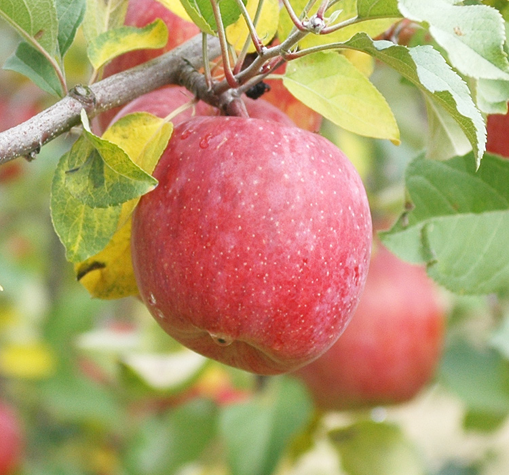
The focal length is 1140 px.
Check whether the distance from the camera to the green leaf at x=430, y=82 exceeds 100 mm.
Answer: yep
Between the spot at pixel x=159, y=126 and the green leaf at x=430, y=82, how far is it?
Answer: 101 mm
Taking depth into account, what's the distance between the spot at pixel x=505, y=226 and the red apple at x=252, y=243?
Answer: 159 mm
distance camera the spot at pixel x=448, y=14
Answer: 332 mm
